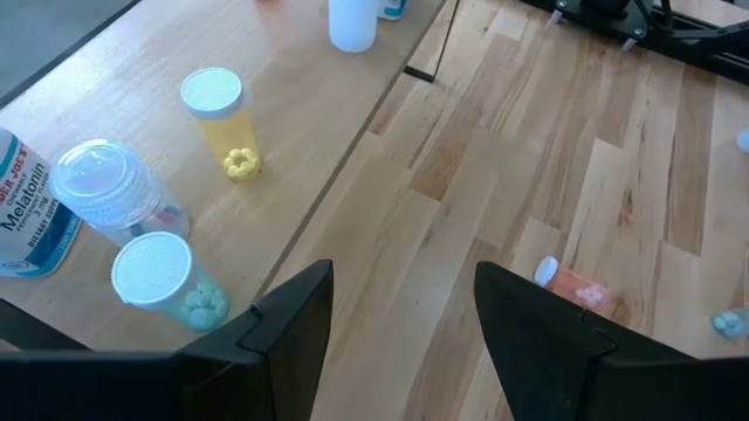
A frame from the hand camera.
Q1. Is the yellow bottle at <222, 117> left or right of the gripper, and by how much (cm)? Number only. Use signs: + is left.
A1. 7.9

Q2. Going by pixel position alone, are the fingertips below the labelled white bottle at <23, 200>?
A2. yes

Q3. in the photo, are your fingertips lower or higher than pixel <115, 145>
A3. lower

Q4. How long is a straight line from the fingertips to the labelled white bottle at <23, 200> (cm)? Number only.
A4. 17.0

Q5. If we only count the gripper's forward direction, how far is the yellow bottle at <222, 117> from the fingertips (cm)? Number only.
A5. 7.7

